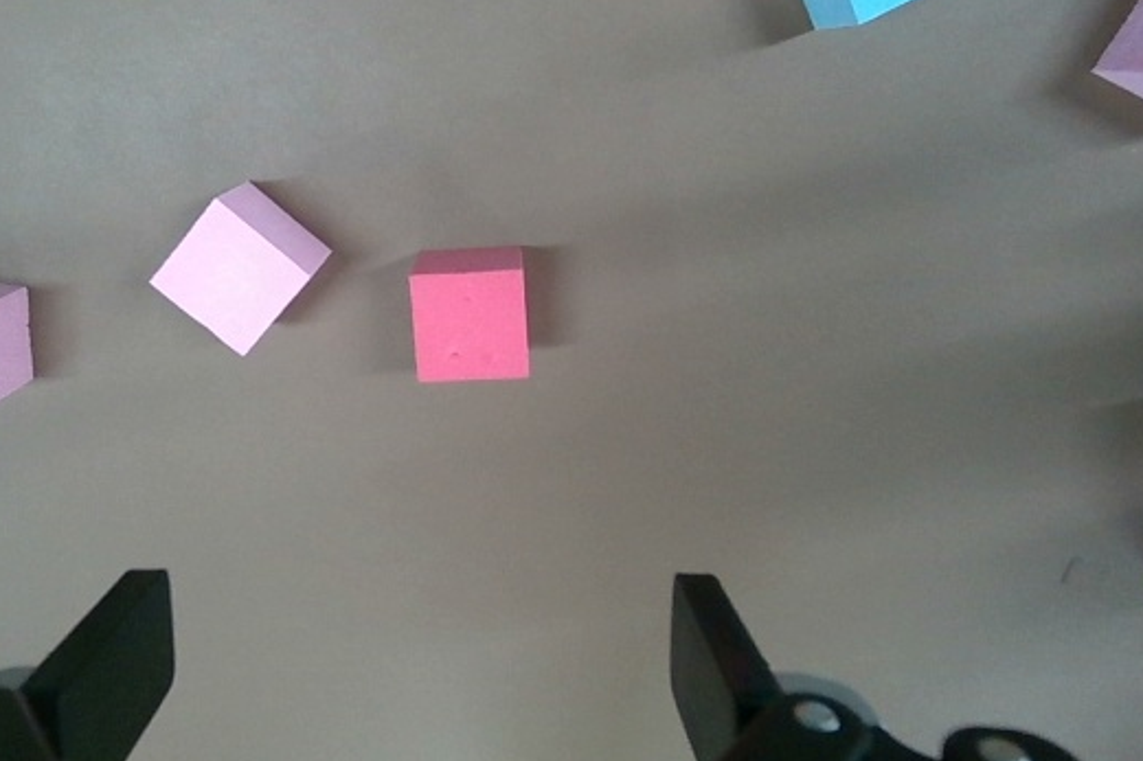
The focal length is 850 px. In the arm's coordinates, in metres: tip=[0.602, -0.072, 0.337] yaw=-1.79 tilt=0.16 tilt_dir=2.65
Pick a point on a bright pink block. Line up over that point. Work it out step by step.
Bright pink block: pixel (470, 290)
Where the gripper would land: (477, 291)
Error right in the picture ≈ -0.004 m
Error up in the picture ≈ 0.000 m
Picture right, in the arm's axes = (cos(yaw), sin(yaw)) = (cos(-1.79), sin(-1.79)) = (-0.217, -0.976)
Picture up, in the arm's axes = (-sin(yaw), cos(yaw)) = (0.976, -0.217)
Move = error right × picture right + error up × picture up = -0.004 × (-0.217, -0.976) + 0.000 × (0.976, -0.217) = (0.001, 0.004) m
Goal = tip + move = (0.602, -0.072) + (0.001, 0.004) = (0.603, -0.068) m
Distance to move = √(0.001² + 0.004²) = 0.004 m
Lined up to begin with (within 0.02 m)? 0.004 < 0.02, so yes
